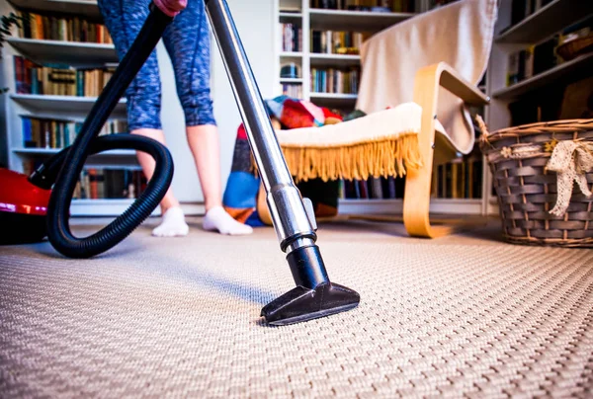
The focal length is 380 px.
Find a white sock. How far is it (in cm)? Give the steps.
Position in the image: (224, 222)
Opposite edges: (206, 216), (251, 232)
Span in pixels = sqrt((251 - 206)^2 + (232 - 216)^2) = 48 px
Physical span: about 17.2 cm
Distance = focal length * physical span / span in pixels = 380 * 17.2 / 48 = 136.2 cm
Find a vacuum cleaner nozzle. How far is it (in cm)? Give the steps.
Position in the image: (308, 291)
Opposite edges: (266, 321), (328, 279)
Span in pixels = sqrt((328 - 266)^2 + (321 - 279)^2) = 75 px
Physical span: about 11.0 cm
Distance = focal length * physical span / span in pixels = 380 * 11.0 / 75 = 55.7 cm
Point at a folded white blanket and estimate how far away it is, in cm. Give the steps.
Position in the image: (356, 146)
Opposite edges: (285, 158), (417, 136)
Span in pixels = sqrt((417 - 285)^2 + (158 - 136)^2) = 134 px
Physical span: about 45.6 cm
Distance = focal length * physical span / span in pixels = 380 * 45.6 / 134 = 129.3 cm
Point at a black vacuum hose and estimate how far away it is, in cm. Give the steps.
Position in the image: (93, 145)
Opposite edges: (73, 256), (156, 7)
Span in pixels = sqrt((156 - 73)^2 + (256 - 7)^2) = 262 px
Physical span: about 63.9 cm
Distance = focal length * physical span / span in pixels = 380 * 63.9 / 262 = 92.7 cm
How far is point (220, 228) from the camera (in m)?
1.33
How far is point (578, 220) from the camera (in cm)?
98.9
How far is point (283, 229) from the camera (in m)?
0.56
